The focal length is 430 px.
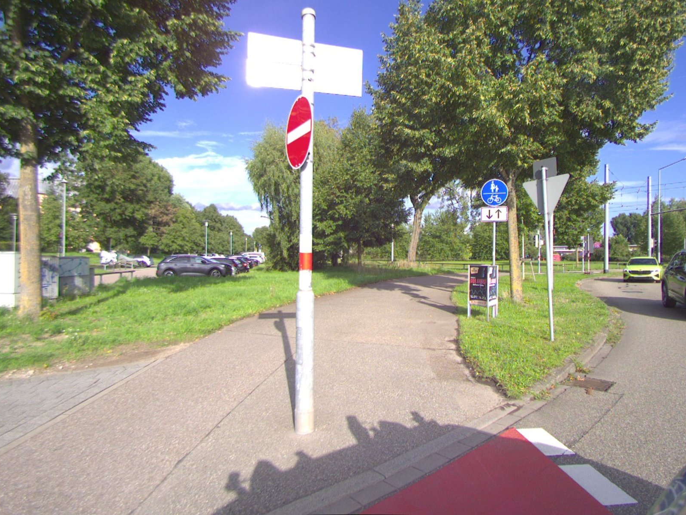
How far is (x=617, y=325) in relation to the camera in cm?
833

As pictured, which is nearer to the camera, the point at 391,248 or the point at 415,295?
the point at 415,295

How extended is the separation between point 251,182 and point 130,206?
4393cm

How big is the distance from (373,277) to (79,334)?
1427 centimetres

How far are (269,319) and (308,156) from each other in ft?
20.3

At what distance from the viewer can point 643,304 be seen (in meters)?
12.6

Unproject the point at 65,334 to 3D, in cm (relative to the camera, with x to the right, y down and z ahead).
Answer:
(-450, 120, 712)

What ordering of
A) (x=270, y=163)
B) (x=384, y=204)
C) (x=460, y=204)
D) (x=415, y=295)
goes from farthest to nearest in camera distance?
1. (x=460, y=204)
2. (x=270, y=163)
3. (x=384, y=204)
4. (x=415, y=295)

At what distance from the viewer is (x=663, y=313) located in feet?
34.5

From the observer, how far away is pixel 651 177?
3765 cm

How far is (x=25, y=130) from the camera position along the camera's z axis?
8239mm

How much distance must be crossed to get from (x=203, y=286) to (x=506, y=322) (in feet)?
37.6

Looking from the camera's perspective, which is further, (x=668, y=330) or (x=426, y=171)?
(x=426, y=171)

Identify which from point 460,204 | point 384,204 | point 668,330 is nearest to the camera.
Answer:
point 668,330

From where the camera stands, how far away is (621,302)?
12974 millimetres

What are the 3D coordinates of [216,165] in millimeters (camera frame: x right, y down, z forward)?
(-3340, -2343, 11399)

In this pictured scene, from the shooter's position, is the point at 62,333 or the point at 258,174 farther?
the point at 258,174

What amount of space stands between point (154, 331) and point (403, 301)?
7.23m

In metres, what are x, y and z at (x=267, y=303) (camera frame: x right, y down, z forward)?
(-1.95, 1.15, 11.09)

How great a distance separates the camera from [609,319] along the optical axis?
8.94m

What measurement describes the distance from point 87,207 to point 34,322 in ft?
235

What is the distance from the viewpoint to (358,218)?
906 inches

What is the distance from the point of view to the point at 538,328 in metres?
8.12
